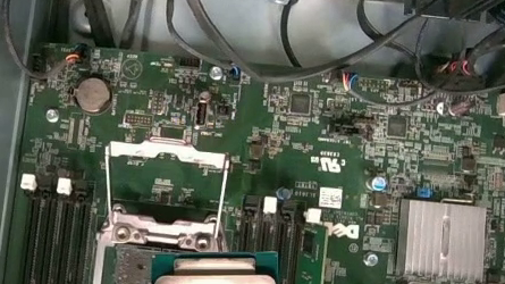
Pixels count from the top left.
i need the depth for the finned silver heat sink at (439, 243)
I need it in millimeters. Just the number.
249
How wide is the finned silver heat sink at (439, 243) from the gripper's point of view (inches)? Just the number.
1.8
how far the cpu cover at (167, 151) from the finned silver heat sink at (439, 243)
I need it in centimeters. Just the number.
16.2
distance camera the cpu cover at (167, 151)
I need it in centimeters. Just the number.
26.5
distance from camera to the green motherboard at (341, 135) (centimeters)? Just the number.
26.5
